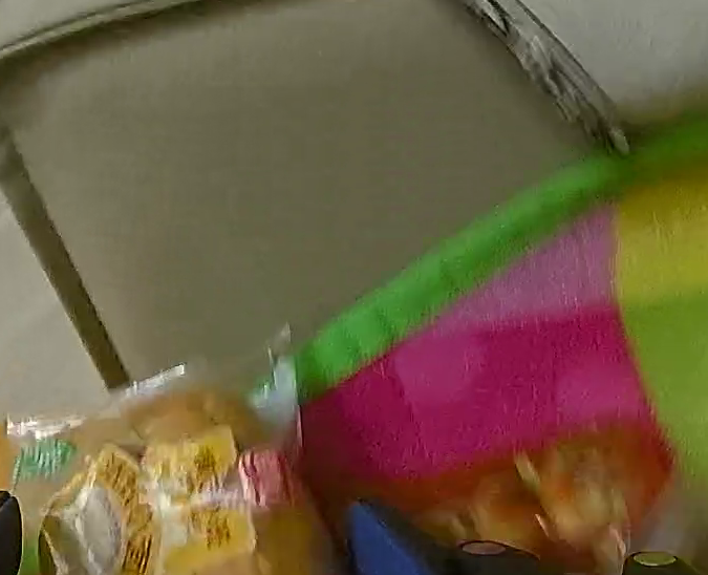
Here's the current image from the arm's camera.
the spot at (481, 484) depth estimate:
0.17 m
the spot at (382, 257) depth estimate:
0.20 m
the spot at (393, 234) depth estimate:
0.20 m
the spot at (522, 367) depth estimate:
0.20 m
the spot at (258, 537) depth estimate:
0.12 m
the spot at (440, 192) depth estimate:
0.19 m
